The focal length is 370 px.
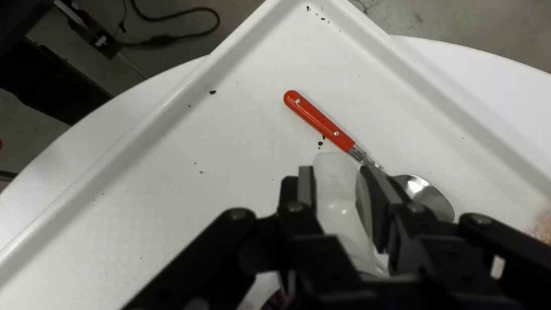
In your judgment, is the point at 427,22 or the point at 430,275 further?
the point at 427,22

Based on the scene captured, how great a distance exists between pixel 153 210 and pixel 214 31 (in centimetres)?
95.0

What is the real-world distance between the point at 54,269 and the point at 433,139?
1.308 ft

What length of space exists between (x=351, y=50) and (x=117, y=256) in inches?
12.52

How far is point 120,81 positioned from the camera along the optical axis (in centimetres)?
119.7

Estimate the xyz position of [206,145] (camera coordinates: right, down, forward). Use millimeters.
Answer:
(-72, -10, 383)

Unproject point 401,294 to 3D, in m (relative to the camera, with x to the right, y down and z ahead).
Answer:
(0.031, 0.035, 0.093)

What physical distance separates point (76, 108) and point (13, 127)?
32.15 inches

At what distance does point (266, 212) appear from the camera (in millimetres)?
366

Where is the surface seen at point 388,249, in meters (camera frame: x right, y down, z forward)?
(0.044, 0.036, 0.144)

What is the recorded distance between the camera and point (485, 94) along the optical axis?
0.37 m

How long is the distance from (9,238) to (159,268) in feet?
0.55

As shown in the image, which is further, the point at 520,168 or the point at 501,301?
the point at 520,168

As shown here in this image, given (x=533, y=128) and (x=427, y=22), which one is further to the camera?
(x=427, y=22)

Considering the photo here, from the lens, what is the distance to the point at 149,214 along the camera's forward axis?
1.230 feet

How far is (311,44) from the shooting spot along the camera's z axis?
1.286 ft

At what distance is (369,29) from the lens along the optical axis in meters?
0.37

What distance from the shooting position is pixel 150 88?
405 millimetres

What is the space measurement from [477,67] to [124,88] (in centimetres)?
107.9

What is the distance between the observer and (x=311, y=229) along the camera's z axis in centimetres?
11.5

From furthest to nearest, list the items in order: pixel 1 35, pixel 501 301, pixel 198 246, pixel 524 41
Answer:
pixel 524 41 → pixel 1 35 → pixel 198 246 → pixel 501 301

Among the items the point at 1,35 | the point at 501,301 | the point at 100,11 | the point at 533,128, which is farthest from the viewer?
the point at 100,11

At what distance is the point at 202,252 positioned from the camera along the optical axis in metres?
0.10
